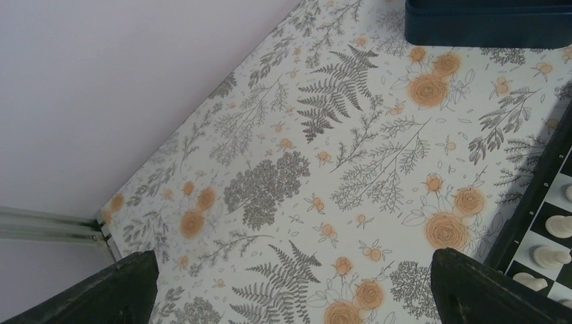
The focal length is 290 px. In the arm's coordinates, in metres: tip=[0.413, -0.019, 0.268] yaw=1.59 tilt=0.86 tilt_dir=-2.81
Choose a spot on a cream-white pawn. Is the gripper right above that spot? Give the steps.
Cream-white pawn: at (556, 226)
Going straight down, the gripper lands at: (371, 270)
Offset right in the image ≈ 0.168 m
Offset up in the image ≈ 0.036 m
Image right, in the arm's axes = (cos(yaw), sin(yaw)) = (cos(1.59), sin(1.59)) = (-0.019, 1.000)
Image up, in the arm's axes = (-sin(yaw), cos(yaw)) = (-1.000, -0.019)
Move = offset right × image right + offset up × image up = 0.168 × (-0.019, 1.000) + 0.036 × (-1.000, -0.019) = (-0.039, 0.167) m
Goal = tip + move = (0.413, -0.019) + (-0.039, 0.167) = (0.374, 0.148) m
Distance to move = √((-0.039)² + 0.167²) = 0.171 m
Lined up (within 0.02 m)? 0.171 ≥ 0.02, so no
